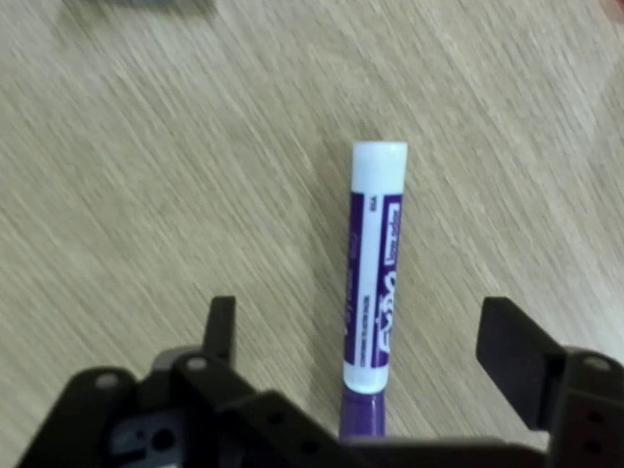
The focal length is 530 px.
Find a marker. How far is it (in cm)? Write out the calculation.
Location: (371, 274)
Edge pixels: (347, 289), (394, 291)
Apparent size = √((394 - 347)² + (291 - 289)²) = 47 px
True size ≈ 1.6 cm
Depth = focal length · true size / apparent size = 530 · 1.6 / 47 = 18.0 cm
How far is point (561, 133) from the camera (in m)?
0.19
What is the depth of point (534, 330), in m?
0.14
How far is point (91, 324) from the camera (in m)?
0.20
